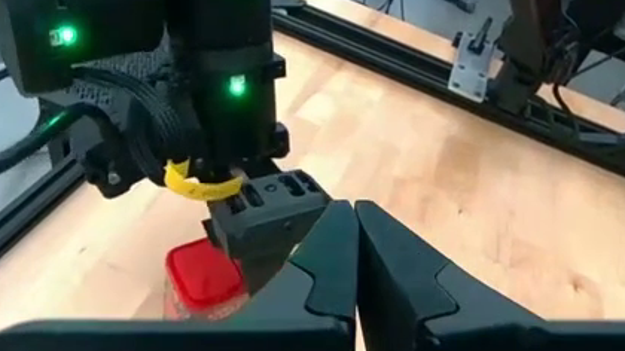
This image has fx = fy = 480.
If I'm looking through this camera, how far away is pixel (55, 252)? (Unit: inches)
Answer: ~14.9 inches
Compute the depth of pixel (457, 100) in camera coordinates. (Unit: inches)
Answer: ~25.6 inches
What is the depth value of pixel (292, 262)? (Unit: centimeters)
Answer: ~7.7 centimeters
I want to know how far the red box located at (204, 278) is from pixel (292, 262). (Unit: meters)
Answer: ~0.244 meters
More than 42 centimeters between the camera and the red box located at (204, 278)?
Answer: no
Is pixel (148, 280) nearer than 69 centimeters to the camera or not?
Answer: yes
